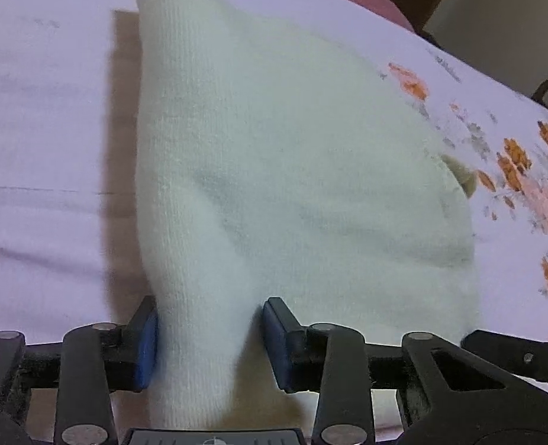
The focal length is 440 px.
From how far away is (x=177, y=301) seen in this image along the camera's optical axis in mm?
129

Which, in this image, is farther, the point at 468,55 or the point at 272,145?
the point at 468,55

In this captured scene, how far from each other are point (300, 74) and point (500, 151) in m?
0.31

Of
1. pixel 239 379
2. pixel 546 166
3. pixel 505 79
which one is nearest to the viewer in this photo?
pixel 239 379

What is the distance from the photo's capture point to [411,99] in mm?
402

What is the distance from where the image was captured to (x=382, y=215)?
206 mm

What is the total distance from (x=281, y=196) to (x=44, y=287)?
100mm

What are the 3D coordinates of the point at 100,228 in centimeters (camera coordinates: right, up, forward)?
(-7.1, -0.3, 17.4)

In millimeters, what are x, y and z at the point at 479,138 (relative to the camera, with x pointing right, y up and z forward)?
(220, 86, 432)

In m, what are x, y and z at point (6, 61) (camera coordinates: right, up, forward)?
(-0.144, 0.088, 0.199)

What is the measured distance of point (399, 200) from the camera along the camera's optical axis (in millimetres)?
214

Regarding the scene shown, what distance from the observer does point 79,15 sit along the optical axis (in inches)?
9.82

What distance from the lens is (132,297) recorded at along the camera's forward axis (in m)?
0.16

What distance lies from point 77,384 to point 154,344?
0.05 meters

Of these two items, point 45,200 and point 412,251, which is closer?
point 45,200

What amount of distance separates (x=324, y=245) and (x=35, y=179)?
127mm

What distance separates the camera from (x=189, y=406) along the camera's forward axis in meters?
0.11

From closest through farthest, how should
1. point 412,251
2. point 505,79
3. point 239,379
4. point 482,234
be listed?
point 239,379, point 412,251, point 482,234, point 505,79

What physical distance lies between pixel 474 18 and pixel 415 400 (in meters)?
3.68

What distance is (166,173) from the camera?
0.508 ft

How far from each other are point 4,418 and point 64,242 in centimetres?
11.4

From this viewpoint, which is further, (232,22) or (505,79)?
(505,79)

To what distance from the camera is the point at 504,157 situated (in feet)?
1.46
